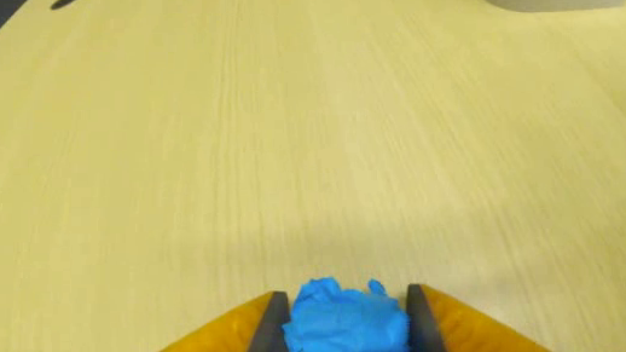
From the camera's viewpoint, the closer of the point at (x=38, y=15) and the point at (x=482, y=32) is the point at (x=482, y=32).
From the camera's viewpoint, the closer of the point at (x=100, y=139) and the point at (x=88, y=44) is the point at (x=100, y=139).
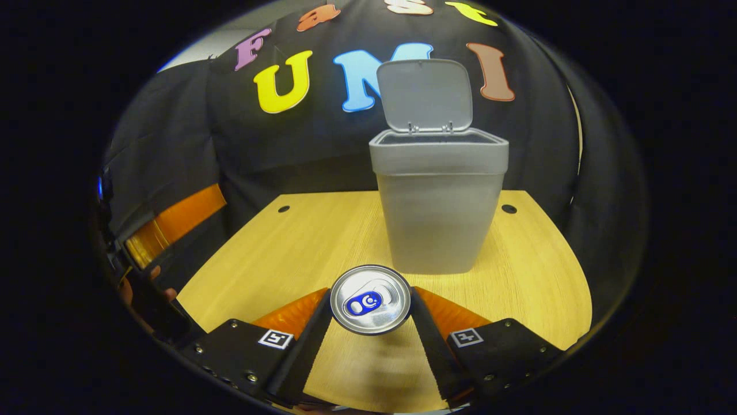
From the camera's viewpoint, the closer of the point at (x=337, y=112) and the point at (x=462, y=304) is the point at (x=462, y=304).
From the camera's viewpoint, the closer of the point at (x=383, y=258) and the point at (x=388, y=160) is the point at (x=388, y=160).
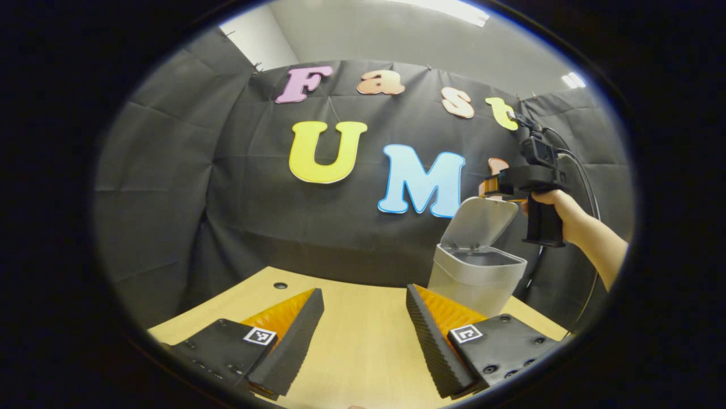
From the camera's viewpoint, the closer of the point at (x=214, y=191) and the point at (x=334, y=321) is the point at (x=334, y=321).
